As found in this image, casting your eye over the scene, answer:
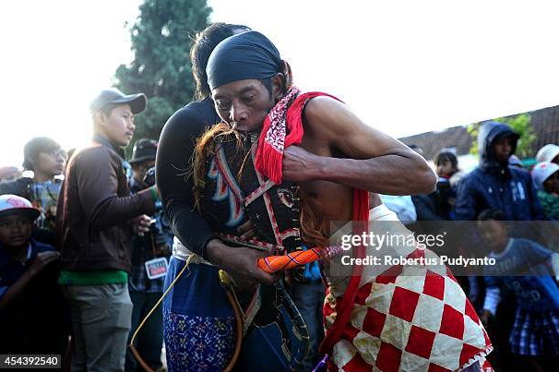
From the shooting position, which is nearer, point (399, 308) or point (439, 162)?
point (399, 308)

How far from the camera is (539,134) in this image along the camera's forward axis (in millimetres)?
21656

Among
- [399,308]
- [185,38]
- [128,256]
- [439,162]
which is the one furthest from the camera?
[185,38]

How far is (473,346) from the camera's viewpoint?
1.59 meters

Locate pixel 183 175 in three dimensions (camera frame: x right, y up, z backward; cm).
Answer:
(-37, 4, -196)

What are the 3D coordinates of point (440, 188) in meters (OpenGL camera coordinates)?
(1.74, -0.03, -5.47)

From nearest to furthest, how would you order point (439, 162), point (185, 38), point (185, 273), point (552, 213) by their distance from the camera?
1. point (185, 273)
2. point (552, 213)
3. point (439, 162)
4. point (185, 38)

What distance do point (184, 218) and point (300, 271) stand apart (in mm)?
478

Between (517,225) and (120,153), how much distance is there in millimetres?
3355

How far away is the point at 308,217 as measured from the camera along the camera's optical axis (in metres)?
1.79

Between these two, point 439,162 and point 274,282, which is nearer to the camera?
point 274,282

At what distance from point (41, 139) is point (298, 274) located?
10.0ft

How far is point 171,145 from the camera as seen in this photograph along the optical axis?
6.39 feet

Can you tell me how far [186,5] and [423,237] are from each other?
56.6ft

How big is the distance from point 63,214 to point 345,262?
2.19 metres

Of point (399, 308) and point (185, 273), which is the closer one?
point (399, 308)

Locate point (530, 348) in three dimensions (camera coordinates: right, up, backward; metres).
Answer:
(1.93, -1.25, -3.88)

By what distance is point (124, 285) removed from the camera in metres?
3.18

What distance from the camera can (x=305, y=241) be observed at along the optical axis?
70.9 inches

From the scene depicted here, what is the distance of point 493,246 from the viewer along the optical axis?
4.26 m

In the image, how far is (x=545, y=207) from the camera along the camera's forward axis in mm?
4828

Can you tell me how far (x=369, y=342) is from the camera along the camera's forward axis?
1656 mm

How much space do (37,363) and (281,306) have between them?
7.02ft
